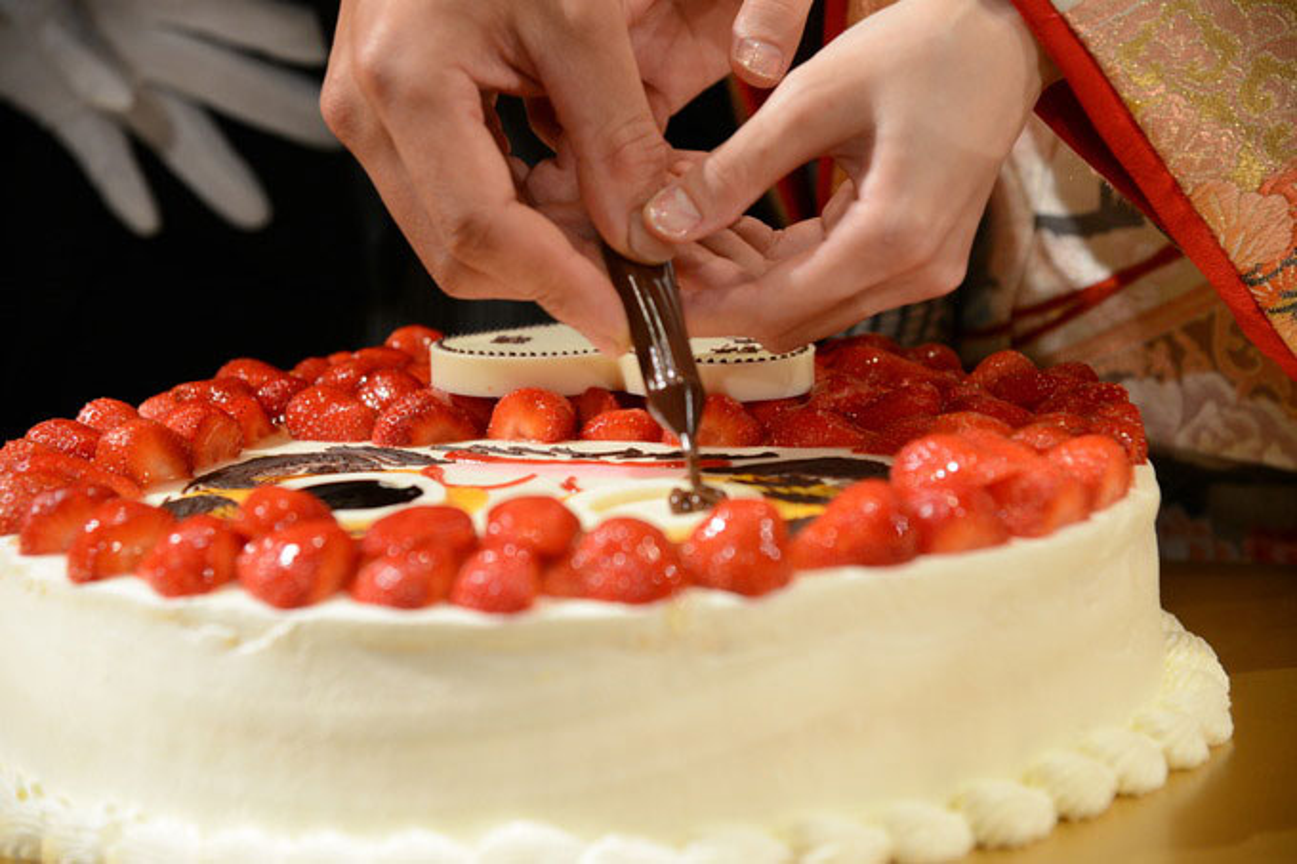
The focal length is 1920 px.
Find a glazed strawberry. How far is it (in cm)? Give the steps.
Location: (857, 531)
Edges: (790, 552), (905, 515)
Size in the image = sqrt((905 - 790)^2 + (552 - 515)^2) = 121 px
Physical size ≈ 3.2 cm
Distance from the camera = focal length * physical size / size in the image = 1920 * 3.2 / 121 = 50.8 cm
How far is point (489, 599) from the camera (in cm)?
49.1
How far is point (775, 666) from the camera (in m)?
0.50
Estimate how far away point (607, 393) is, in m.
0.70
